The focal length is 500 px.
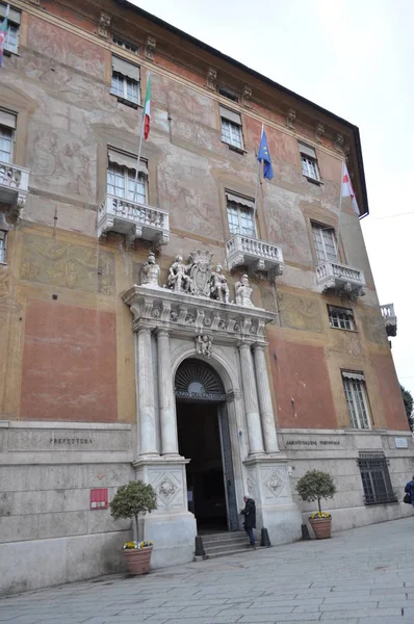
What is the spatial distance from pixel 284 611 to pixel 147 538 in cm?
630

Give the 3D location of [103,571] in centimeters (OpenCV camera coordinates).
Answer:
(-234, 586, 1130)

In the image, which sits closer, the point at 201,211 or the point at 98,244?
the point at 98,244

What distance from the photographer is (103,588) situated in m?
9.48

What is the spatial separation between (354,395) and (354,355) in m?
1.62

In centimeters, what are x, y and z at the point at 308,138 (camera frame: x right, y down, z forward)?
(484, -826, 2389)

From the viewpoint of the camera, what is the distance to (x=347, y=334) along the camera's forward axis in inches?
790

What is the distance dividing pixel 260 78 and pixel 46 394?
17.0 metres

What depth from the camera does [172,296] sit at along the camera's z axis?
1471cm

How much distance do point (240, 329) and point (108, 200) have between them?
18.8ft

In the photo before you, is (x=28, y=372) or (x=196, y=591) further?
(x=28, y=372)

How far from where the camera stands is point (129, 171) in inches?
662

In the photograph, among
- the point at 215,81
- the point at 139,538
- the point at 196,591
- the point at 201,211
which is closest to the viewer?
the point at 196,591

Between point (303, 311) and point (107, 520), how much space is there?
34.6ft

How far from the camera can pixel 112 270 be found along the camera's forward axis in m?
14.7

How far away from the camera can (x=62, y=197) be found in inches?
572

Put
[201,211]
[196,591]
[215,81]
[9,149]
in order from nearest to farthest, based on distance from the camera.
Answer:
[196,591]
[9,149]
[201,211]
[215,81]

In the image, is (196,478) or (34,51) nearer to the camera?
(34,51)

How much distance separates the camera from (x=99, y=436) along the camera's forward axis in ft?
41.0

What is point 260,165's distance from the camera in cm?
2030

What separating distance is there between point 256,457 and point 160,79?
14.3 meters

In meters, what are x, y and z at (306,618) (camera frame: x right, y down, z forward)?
(1.09, 3.37, 5.51)

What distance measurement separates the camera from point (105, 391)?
42.9 feet
